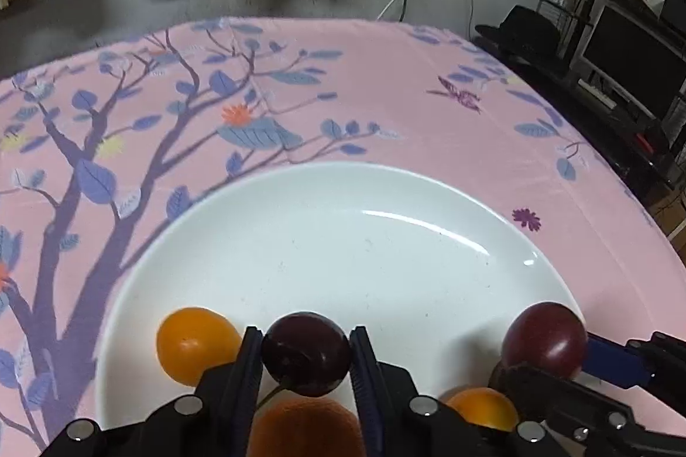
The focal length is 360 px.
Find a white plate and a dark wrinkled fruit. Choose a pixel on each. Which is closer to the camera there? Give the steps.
White plate: pixel (383, 248), depth ≈ 21.5 cm
Dark wrinkled fruit: pixel (304, 349), depth ≈ 10.6 cm
Comparison: 10.6 < 21.5
Answer: dark wrinkled fruit
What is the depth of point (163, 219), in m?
0.22
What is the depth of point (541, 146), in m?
0.32
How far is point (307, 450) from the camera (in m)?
0.11
